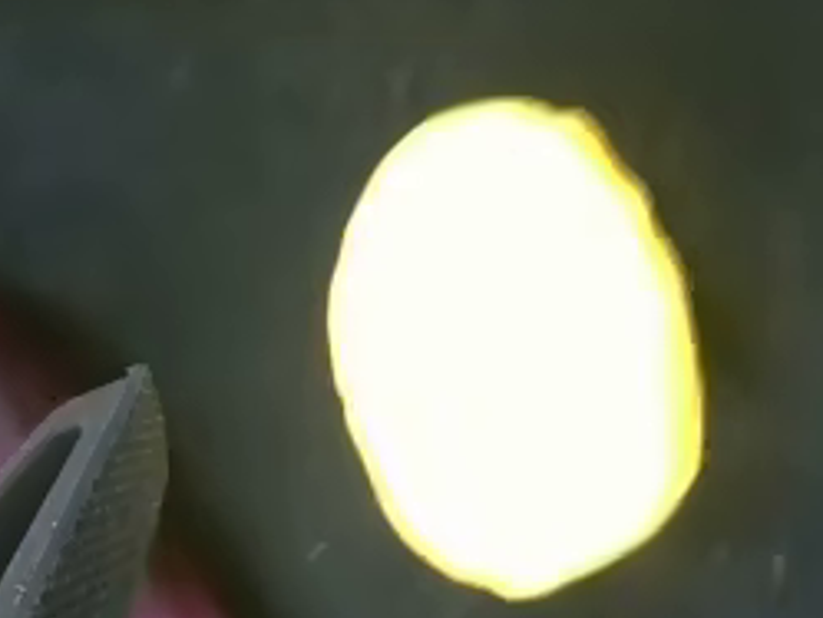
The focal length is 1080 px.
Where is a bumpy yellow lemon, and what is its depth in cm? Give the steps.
Location: (504, 318)
Opposite edges: (437, 118), (588, 570)
Apparent span = √((588 - 437)² + (570 - 118)²) = 477 px
True span ≈ 7.4 cm
Distance = focal length × true span / apparent span = 1080 × 7.4 / 477 = 16.8 cm
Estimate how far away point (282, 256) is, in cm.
21.1
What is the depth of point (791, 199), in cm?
20.1
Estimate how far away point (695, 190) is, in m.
0.202
